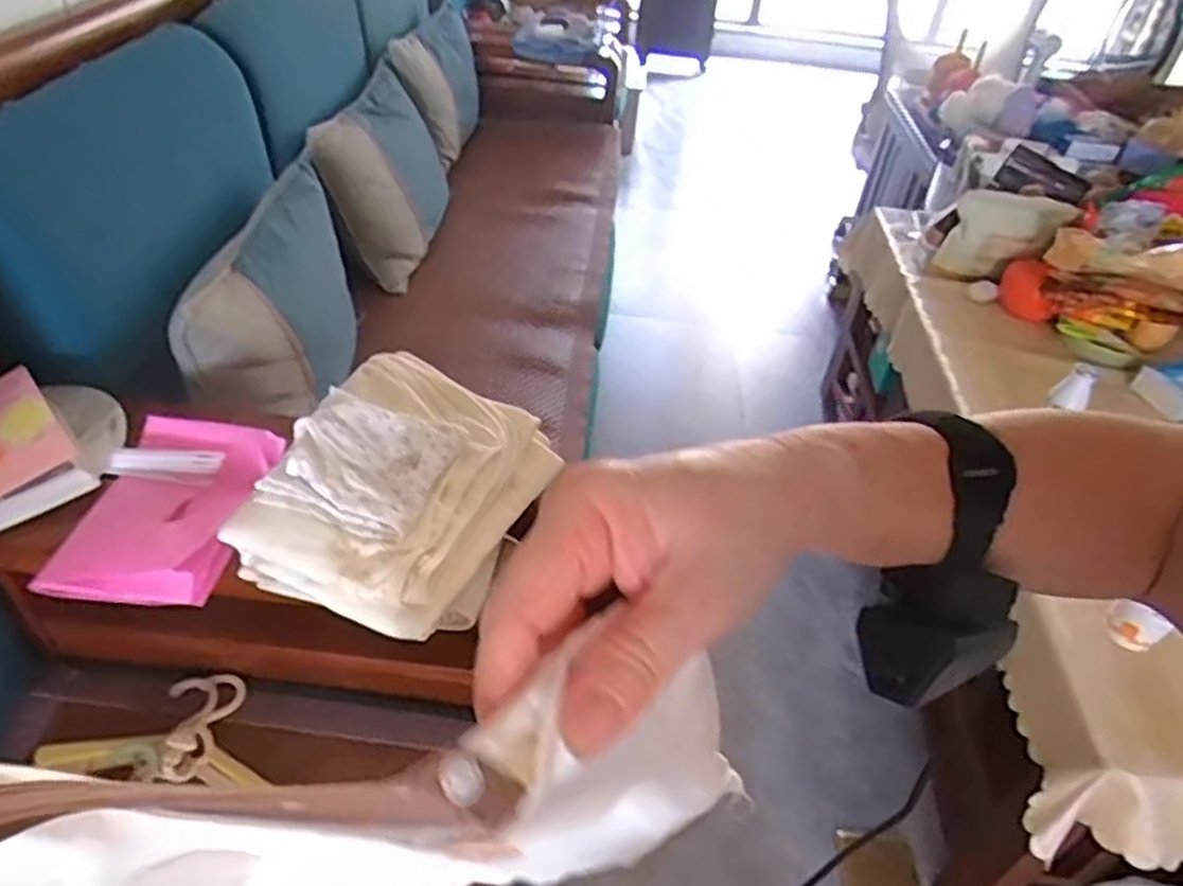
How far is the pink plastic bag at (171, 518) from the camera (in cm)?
76.2
